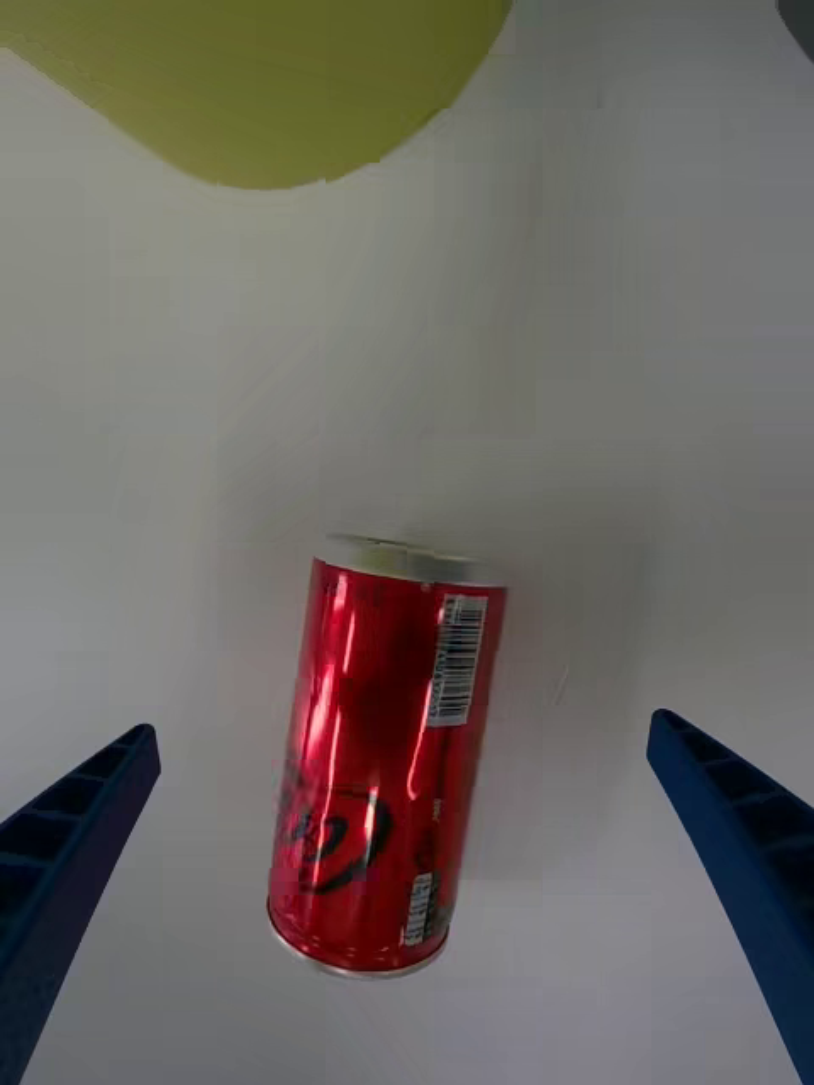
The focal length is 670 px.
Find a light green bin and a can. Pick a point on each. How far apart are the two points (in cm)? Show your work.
Light green bin: at (253, 87), depth ≈ 19.3 cm
Can: at (389, 755), depth ≈ 15.9 cm
Difference across the image ≈ 18.9 cm
Depth difference = 19.3 − 15.9 = 3.4 cm
Total distance = √(difference across the image² + depth difference²) = √(18.9² + 3.4²) = 19.2 cm
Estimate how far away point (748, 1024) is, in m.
0.189
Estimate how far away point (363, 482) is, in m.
0.211
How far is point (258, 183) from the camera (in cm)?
21.5
